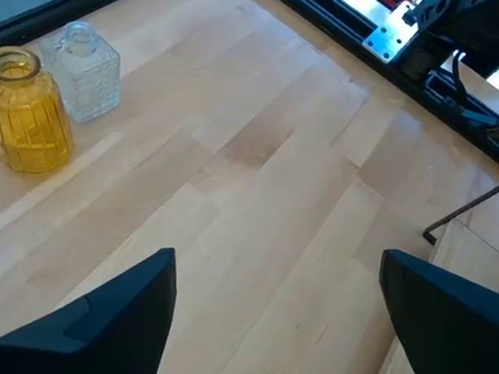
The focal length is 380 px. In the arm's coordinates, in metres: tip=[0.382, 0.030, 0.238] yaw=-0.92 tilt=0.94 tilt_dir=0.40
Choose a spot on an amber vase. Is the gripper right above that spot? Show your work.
Amber vase: pixel (27, 122)
Spot straight below the gripper: (161, 371)
Offset right in the picture ≈ -0.135 m
Offset up in the picture ≈ 0.169 m
Picture right, in the arm's axes = (cos(yaw), sin(yaw)) = (cos(-0.92), sin(-0.92)) = (0.606, -0.796)
Picture up, in the arm's axes = (-sin(yaw), cos(yaw)) = (0.796, 0.606)
Move = offset right × picture right + offset up × picture up = -0.135 × (0.606, -0.796) + 0.169 × (0.796, 0.606) = (0.053, 0.210) m
Target = tip + move = (0.382, 0.030) + (0.053, 0.210) = (0.435, 0.240) m
Distance to move = √(0.053² + 0.210²) = 0.217 m
Lined up (within 0.02 m)? 0.217 ≥ 0.02, so no
